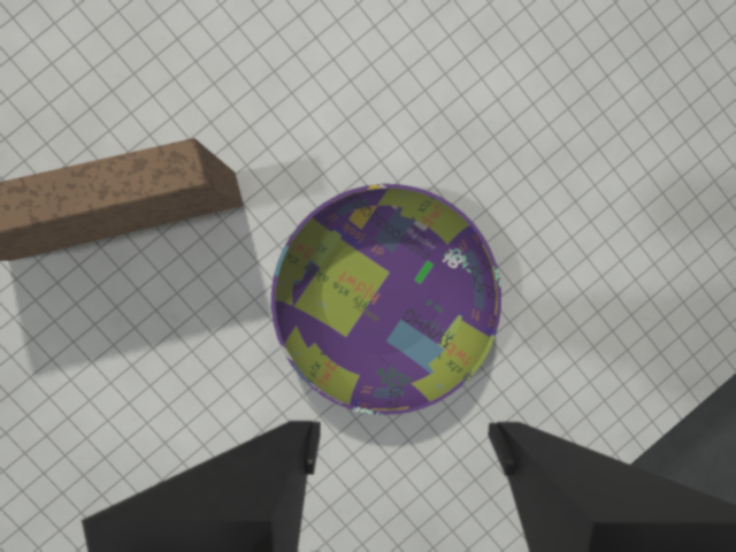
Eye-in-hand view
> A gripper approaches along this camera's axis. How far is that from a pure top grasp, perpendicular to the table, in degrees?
5
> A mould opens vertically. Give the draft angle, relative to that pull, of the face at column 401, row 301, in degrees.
90
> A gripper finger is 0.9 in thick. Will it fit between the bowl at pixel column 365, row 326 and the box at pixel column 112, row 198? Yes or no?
Yes.
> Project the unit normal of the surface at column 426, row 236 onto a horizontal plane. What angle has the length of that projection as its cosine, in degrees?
51
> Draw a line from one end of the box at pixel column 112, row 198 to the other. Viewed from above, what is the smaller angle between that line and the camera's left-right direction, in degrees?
14
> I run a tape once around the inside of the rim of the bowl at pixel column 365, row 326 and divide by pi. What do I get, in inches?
5.0
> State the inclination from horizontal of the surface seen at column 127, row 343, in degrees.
0
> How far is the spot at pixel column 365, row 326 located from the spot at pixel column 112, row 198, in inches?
6.2
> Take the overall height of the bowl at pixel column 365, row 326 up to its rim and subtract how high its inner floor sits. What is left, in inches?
1.4
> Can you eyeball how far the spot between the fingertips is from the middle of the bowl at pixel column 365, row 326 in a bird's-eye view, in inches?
0.9
